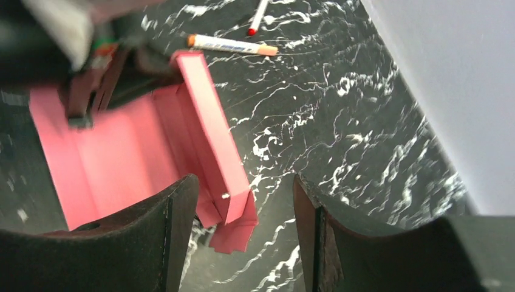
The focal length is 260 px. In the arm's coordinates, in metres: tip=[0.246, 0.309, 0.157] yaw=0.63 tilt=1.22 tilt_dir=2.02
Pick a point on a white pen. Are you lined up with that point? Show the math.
White pen: pixel (256, 20)
Going straight down, the gripper lands at: (188, 203)
Offset right in the image ≈ 0.072 m
Offset up in the image ≈ 0.247 m
Image right, in the arm's axes = (cos(yaw), sin(yaw)) = (cos(0.63), sin(0.63)) = (0.808, 0.589)
Image up, in the arm's axes = (-sin(yaw), cos(yaw)) = (-0.589, 0.808)
Move = offset right × image right + offset up × image up = 0.072 × (0.808, 0.589) + 0.247 × (-0.589, 0.808) = (-0.087, 0.242) m
Goal = tip + move = (0.246, 0.309) + (-0.087, 0.242) = (0.159, 0.551) m
Distance to move = √((-0.087)² + 0.242²) = 0.257 m
Lined up (within 0.02 m)? 0.257 ≥ 0.02, so no
